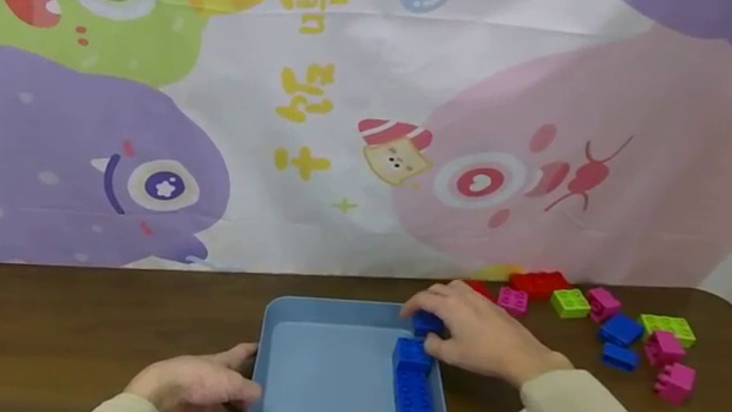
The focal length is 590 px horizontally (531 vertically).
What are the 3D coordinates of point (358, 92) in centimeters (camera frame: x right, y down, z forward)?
(-0.8, -11.9, 56.2)

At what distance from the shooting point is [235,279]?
774mm

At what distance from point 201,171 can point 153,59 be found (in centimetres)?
15.6

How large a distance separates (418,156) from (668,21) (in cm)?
23.8

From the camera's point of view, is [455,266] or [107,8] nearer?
[107,8]

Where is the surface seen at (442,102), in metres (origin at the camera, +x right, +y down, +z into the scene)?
(0.069, -0.108, 0.566)

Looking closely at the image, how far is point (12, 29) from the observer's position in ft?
1.618

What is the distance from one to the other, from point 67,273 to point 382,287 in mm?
410

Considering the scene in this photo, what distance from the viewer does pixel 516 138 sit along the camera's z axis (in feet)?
1.956

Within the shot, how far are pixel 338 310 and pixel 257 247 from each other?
12.8cm

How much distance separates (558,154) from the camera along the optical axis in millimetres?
629

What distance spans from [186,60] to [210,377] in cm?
31.6

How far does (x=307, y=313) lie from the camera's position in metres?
0.682

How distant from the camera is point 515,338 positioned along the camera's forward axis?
57.9 cm

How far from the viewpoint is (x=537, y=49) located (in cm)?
52.9

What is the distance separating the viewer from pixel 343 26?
1.690 ft

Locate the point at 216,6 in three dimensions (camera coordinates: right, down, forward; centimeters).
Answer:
(-12.5, -18.6, 47.7)

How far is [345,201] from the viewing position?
655 millimetres

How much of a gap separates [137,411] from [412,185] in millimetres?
356
